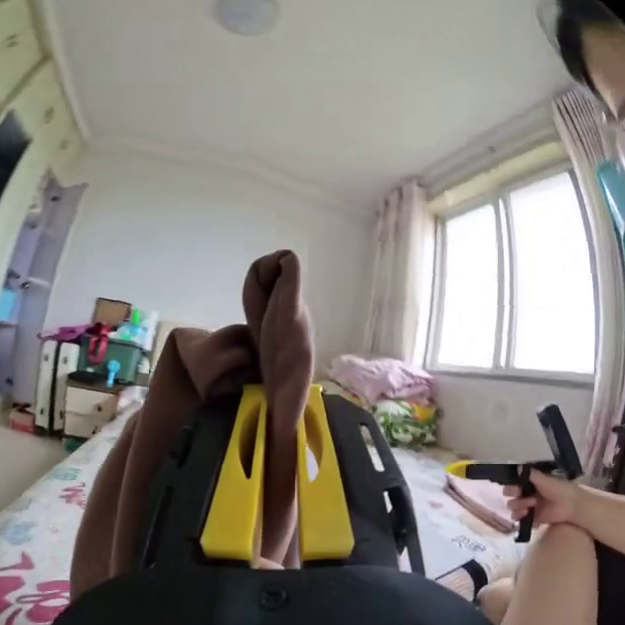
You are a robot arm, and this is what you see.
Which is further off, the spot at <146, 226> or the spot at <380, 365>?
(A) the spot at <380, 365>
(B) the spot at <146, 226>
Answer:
B
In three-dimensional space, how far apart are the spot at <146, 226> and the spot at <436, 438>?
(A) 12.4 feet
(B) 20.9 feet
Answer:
A
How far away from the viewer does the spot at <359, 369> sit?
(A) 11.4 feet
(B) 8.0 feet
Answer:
B
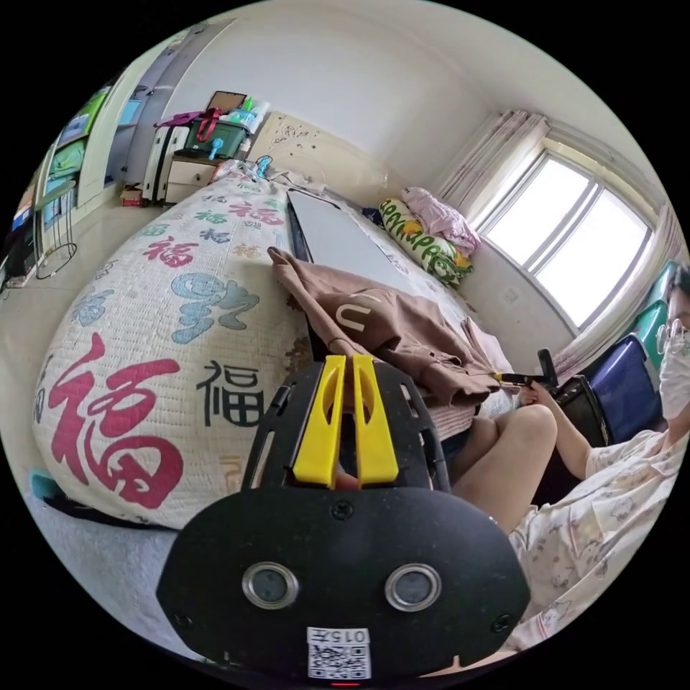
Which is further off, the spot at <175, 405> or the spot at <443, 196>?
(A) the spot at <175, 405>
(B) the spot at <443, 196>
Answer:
B
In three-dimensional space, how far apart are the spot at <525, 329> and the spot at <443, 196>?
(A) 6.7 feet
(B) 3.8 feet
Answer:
A
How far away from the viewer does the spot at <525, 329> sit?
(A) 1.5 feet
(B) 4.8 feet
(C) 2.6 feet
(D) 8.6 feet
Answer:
B
